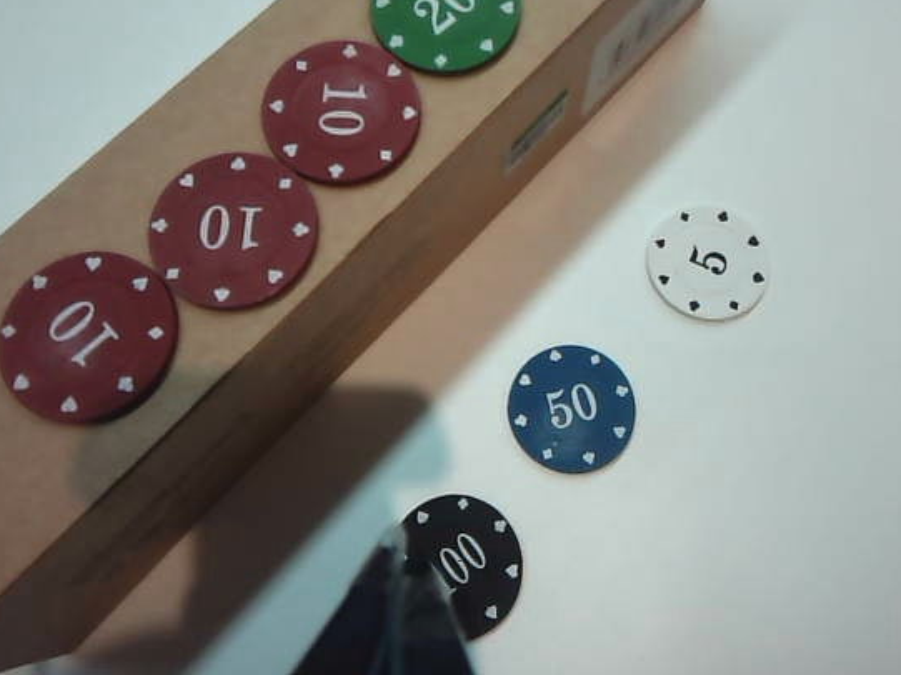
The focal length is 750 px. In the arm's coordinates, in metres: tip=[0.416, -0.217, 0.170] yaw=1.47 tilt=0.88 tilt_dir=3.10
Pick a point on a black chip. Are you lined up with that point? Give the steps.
Black chip: pixel (463, 564)
Spot straight below the gripper: (468, 575)
Error right in the image ≈ -0.001 m
Error up in the image ≈ 0.003 m
Image right, in the arm's axes = (cos(yaw), sin(yaw)) = (cos(1.47), sin(1.47)) = (0.101, 0.995)
Image up, in the arm's axes = (-sin(yaw), cos(yaw)) = (-0.995, 0.101)
Move = error right × image right + error up × image up = -0.001 × (0.101, 0.995) + 0.003 × (-0.995, 0.101) = (-0.003, -0.001) m
Target = tip + move = (0.416, -0.217) + (-0.003, -0.001) = (0.413, -0.218) m
Distance to move = √((-0.003)² + (-0.001)²) = 0.003 m
Lined up (within 0.02 m)? 0.003 < 0.02, so yes
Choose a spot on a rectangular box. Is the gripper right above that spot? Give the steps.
Rectangular box: pixel (362, 262)
Spot straight below the gripper: (468, 575)
Error right in the image ≈ -0.023 m
Error up in the image ≈ 0.071 m
Image right, in the arm's axes = (cos(yaw), sin(yaw)) = (cos(1.47), sin(1.47)) = (0.101, 0.995)
Image up, in the arm's axes = (-sin(yaw), cos(yaw)) = (-0.995, 0.101)
Move = error right × image right + error up × image up = -0.023 × (0.101, 0.995) + 0.071 × (-0.995, 0.101) = (-0.073, -0.016) m
Target = tip + move = (0.416, -0.217) + (-0.073, -0.016) = (0.343, -0.233) m
Distance to move = √((-0.073)² + (-0.016)²) = 0.075 m
Lined up (within 0.02 m)? 0.075 ≥ 0.02, so no
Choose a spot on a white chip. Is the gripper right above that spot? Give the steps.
White chip: pixel (708, 262)
Spot straight below the gripper: (468, 575)
Error right in the image ≈ 0.076 m
Error up in the image ≈ 0.096 m
Image right, in the arm's axes = (cos(yaw), sin(yaw)) = (cos(1.47), sin(1.47)) = (0.101, 0.995)
Image up, in the arm's axes = (-sin(yaw), cos(yaw)) = (-0.995, 0.101)
Move = error right × image right + error up × image up = 0.076 × (0.101, 0.995) + 0.096 × (-0.995, 0.101) = (-0.088, 0.085) m
Target = tip + move = (0.416, -0.217) + (-0.088, 0.085) = (0.328, -0.132) m
Distance to move = √((-0.088)² + 0.085²) = 0.122 m
Lined up (within 0.02 m)? 0.122 ≥ 0.02, so no
